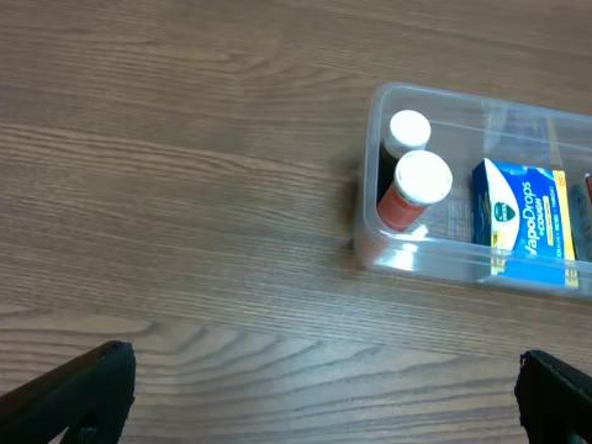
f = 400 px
To aim at the dark bottle @ (406, 137), where should the TCP go, across and up or down? right: 0.056 m / up: 0.004 m
Gripper needs to go left or right to reach the container @ (484, 127)? right
From the fingertips, how far forward (along the gripper axis) is the container @ (484, 127)? 0.271 m
